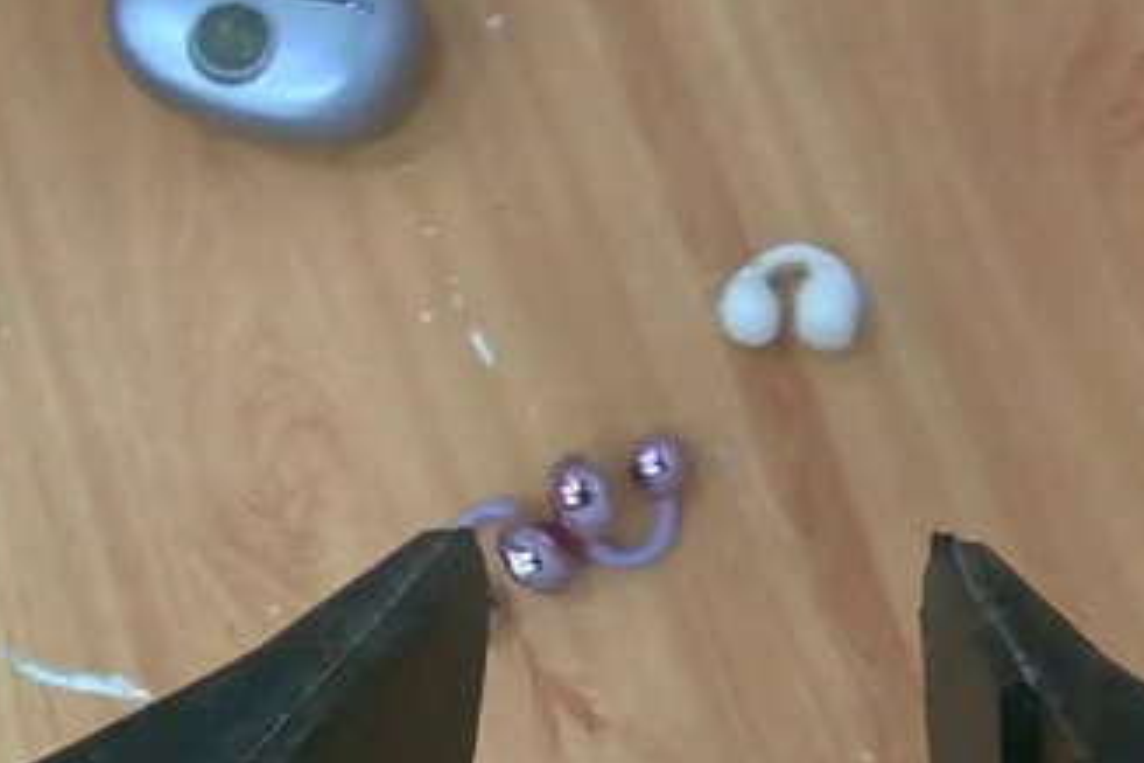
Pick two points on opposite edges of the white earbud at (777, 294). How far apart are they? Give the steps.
Real size ≈ 2.8 cm
Edge pixels: (726, 290), (862, 301)
Size in the image = √((862 - 726)² + (301 - 290)²) = 136 px
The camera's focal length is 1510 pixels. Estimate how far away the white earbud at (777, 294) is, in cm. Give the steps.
Depth = focal length × real size / size in the image = 1510 × 2.8 / 136 = 31.1 cm
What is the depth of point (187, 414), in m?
0.312
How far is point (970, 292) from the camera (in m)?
0.317
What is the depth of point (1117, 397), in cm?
31.5
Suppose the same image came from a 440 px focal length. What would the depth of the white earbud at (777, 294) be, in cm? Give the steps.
Depth = focal length × real size / size in the image = 440 × 2.8 / 136 = 9.1 cm
